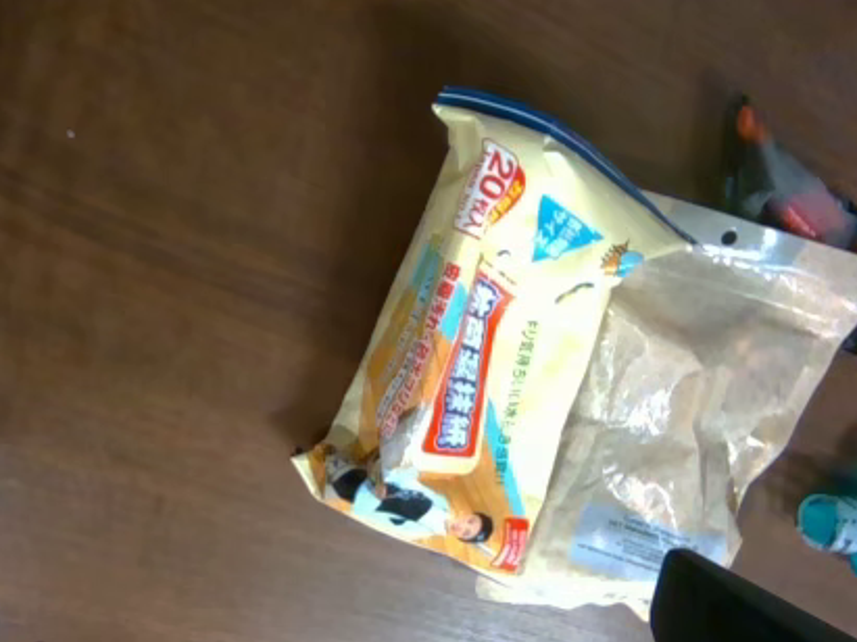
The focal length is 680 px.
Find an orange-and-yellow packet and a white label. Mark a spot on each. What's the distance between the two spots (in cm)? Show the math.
Orange-and-yellow packet: at (430, 465), depth ≈ 29.7 cm
White label: at (620, 542), depth ≈ 35.1 cm
Difference in the image plane ≈ 11.8 cm
Depth difference = 35.1 - 29.7 = 5.4 cm
Distance = √(difference in the image plane² + depth difference²) = √(11.8² + 5.4²) = 13.0 cm
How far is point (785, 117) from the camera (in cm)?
36.1
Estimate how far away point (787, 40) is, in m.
0.355
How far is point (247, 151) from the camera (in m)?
0.318
